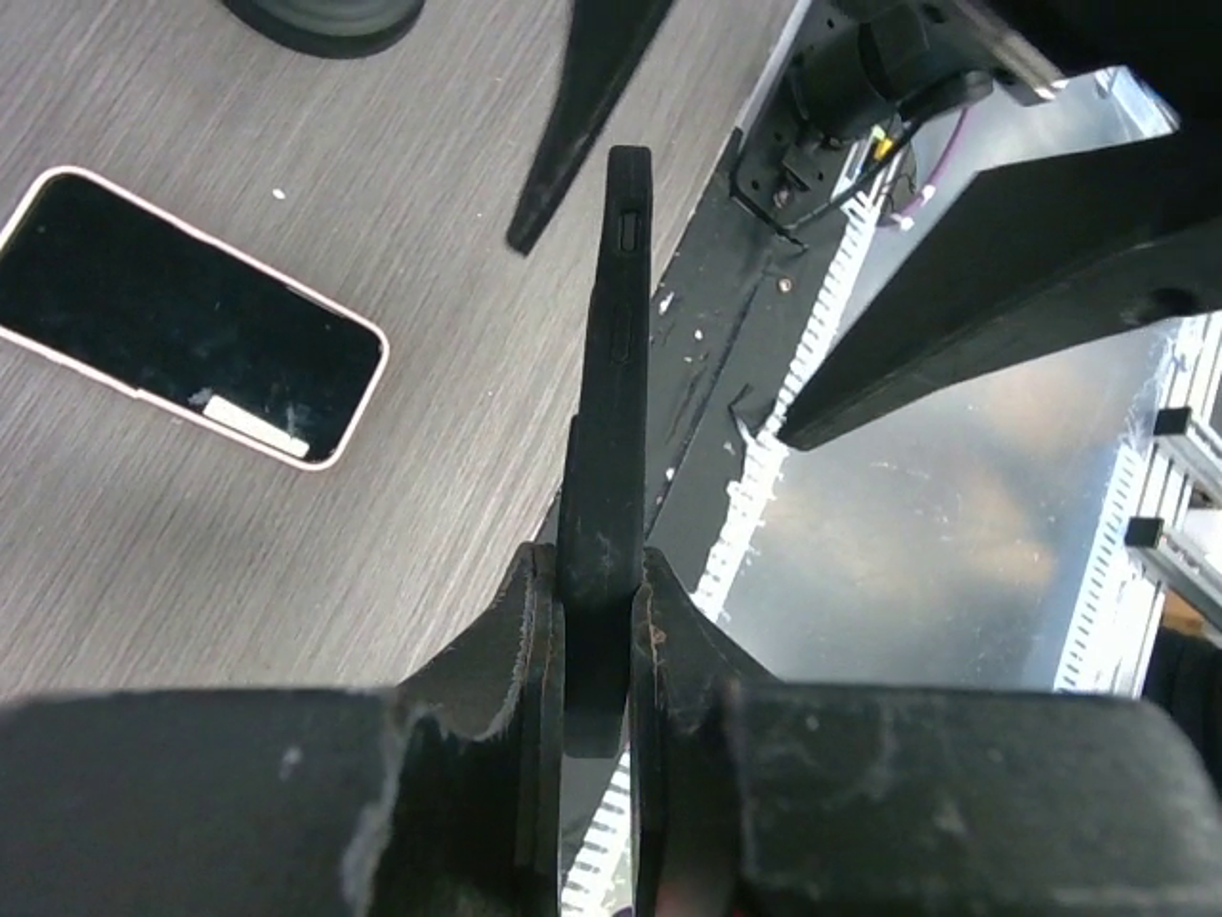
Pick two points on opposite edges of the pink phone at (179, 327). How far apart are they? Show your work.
Actual size: about 7.5 cm
Endpoints: (145, 400), (220, 241)
Size in the image = sqrt((220 - 145)^2 + (400 - 241)^2) = 176 px
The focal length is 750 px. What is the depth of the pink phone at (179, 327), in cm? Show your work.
Depth = focal length * actual size / size in the image = 750 * 7.5 / 176 = 32.0 cm
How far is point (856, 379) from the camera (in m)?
0.16
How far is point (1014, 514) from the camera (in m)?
0.59
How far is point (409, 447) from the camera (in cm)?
36.9
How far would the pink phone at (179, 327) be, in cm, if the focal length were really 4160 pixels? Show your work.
Depth = focal length * actual size / size in the image = 4160 * 7.5 / 176 = 177.3 cm
